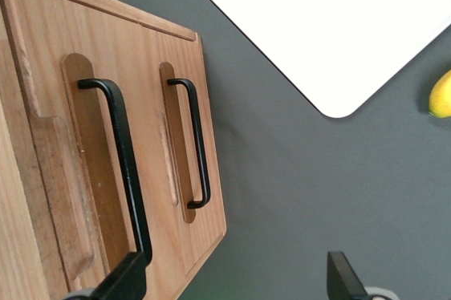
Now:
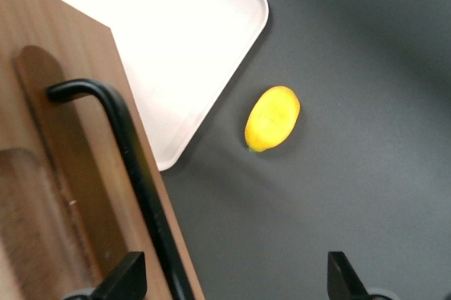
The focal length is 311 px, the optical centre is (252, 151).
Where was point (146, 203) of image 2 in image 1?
moved
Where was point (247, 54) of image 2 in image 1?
[449, 23]
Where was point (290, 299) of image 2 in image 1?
[422, 256]
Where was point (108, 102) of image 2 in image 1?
moved
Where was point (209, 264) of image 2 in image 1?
[354, 208]
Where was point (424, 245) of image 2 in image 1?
out of view
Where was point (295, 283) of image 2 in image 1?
[431, 243]
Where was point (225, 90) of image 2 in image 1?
[416, 54]
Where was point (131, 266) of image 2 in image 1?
on the gripper
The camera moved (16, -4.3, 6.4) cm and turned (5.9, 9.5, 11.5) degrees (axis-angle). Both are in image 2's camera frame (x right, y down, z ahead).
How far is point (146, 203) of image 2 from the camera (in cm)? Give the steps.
Same point in image 1: it moved, so can't triangulate
Depth ≈ 14.6 cm
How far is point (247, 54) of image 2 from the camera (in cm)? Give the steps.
Same point in image 1: (449, 23)
Lens distortion: small
With the camera's turn undone = (449, 23) rotated by (-5.9, -9.5, -11.5) degrees = (355, 40)
Shift in x = 355 - 247 = 108 px
Pixels from centre = 355 - 252 = 103 px
Depth = (focal length * move right - pixels from centre * move ahead) / shift = (311 * 16 - 103 * 6.4) / 108 = (4976 - 659.2) / 108 = 4316.8 / 108 = 40.0 cm
